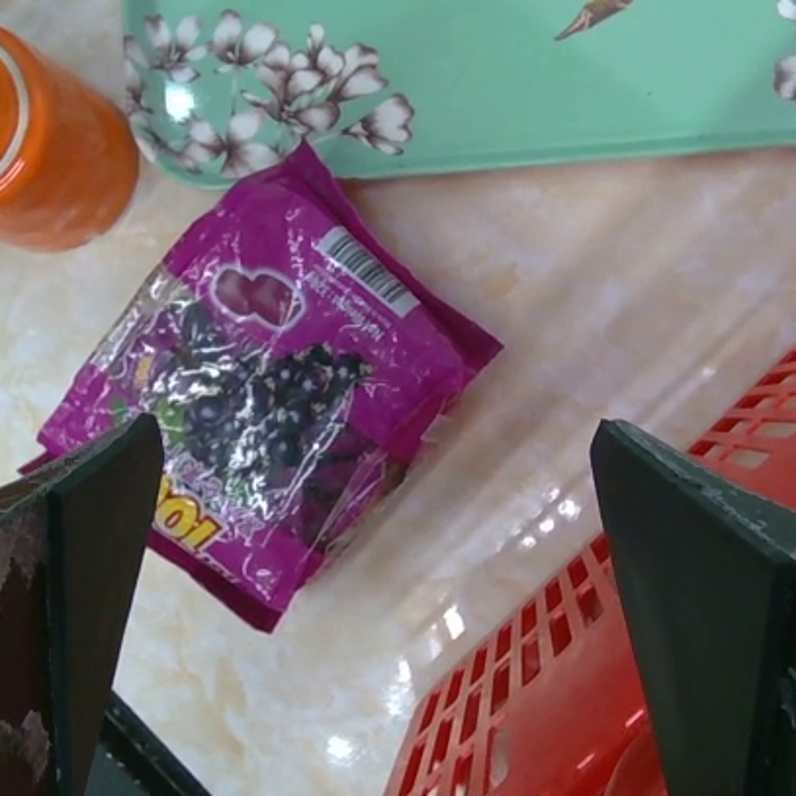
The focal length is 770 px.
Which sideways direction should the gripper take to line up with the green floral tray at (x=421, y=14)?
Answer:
right
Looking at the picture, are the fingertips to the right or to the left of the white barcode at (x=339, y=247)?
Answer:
right
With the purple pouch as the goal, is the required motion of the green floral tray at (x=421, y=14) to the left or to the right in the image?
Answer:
left
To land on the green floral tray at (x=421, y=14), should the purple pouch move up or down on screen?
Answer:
up
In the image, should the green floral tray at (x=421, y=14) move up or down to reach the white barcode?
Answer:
down
